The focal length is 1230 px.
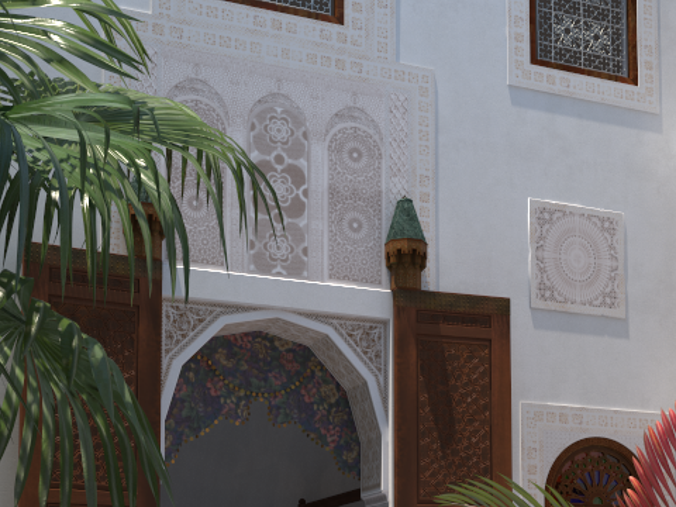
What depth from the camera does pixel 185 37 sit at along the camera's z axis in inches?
229

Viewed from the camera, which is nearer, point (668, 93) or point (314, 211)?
point (314, 211)

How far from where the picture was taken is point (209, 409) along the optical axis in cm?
566

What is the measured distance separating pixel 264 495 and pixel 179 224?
444cm

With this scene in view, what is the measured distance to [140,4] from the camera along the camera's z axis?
19.0 feet

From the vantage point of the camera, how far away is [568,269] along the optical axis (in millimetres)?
6235

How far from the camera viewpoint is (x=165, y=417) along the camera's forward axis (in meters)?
5.30

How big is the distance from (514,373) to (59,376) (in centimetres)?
253

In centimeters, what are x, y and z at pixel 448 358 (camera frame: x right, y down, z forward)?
(51, 48, 575)

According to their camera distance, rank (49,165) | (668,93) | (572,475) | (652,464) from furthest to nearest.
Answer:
1. (668,93)
2. (572,475)
3. (652,464)
4. (49,165)

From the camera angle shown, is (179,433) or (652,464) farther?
(179,433)

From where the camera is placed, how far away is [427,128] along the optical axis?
20.2ft

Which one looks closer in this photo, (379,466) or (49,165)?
(49,165)

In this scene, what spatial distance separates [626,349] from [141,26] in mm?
2751

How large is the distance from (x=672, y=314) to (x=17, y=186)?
3.72 meters

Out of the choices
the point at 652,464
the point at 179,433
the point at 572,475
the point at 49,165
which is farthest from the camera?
the point at 572,475

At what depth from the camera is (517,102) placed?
21.0 ft

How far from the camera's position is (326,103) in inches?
236

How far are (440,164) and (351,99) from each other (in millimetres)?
516

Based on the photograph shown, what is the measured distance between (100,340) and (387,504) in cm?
148

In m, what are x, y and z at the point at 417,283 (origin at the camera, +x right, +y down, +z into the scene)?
(0.37, 0.14, 5.80)

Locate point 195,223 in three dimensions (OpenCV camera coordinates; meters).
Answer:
(-0.62, -0.12, 5.59)

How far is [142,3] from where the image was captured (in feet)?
19.0
